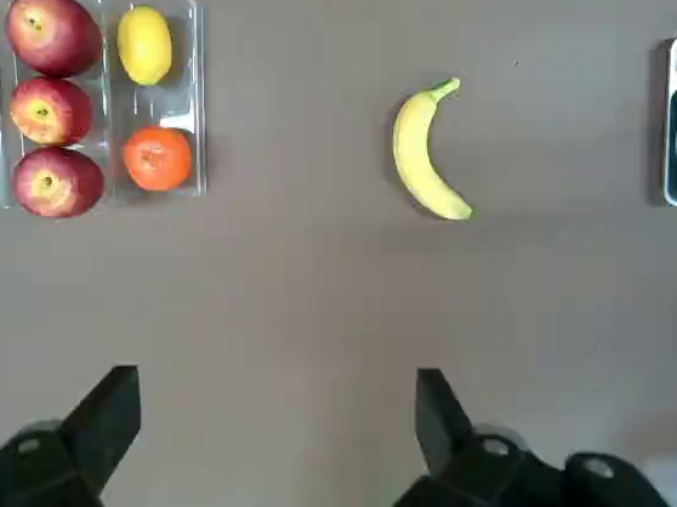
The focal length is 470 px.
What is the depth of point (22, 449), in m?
0.10
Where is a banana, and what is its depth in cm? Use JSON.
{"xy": [417, 174], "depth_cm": 57.2}
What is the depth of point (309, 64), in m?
0.58
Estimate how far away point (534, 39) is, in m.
0.57
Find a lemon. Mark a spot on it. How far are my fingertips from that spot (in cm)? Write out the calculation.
Where the fingertips would meet: at (280, 375), depth ≈ 15.6 cm
Lemon: at (142, 30), depth ≈ 49.1 cm
Forward = object depth - fingertip depth = 49.1 - 15.6 = 33.5 cm
Right of the fingertips ≈ -16.2 cm
Down from the fingertips ≈ -25.2 cm
Total distance = sqrt(forward^2 + right^2 + down^2) = sqrt(33.5^2 + (-16.2)^2 + (-25.2)^2) = 44.9 cm
